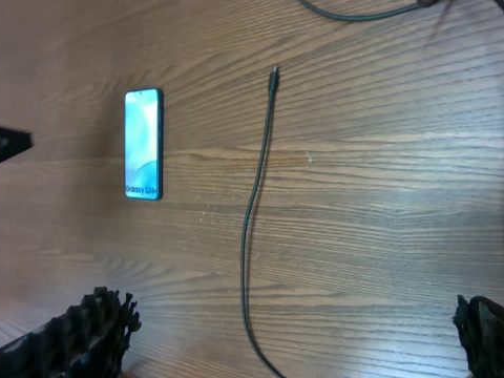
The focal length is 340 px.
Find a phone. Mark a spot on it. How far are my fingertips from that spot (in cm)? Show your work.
Where the fingertips would meet: at (299, 312), depth ≈ 9.5 cm
Phone: at (143, 100), depth ≈ 48.3 cm
Ahead = object depth - fingertip depth = 48.3 - 9.5 = 38.8 cm
Right of the fingertips ≈ -22.4 cm
Down from the fingertips ≈ -15.9 cm
Distance = sqrt(ahead^2 + right^2 + down^2) = sqrt(38.8^2 + (-22.4)^2 + (-15.9)^2) = 47.5 cm
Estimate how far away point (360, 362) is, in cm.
35.5
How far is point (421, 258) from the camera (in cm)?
32.2
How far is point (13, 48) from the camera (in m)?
0.674
